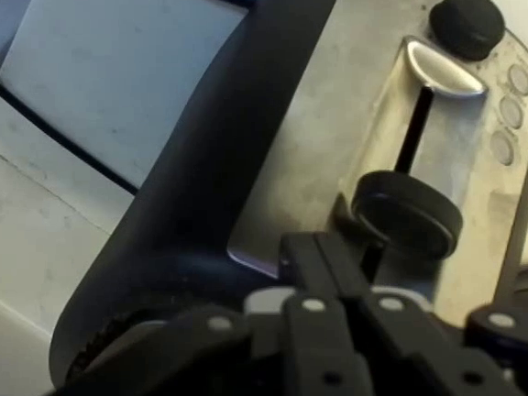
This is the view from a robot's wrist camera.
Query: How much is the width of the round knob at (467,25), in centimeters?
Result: about 2.7 centimeters
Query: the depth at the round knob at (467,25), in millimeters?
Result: about 254 millimeters
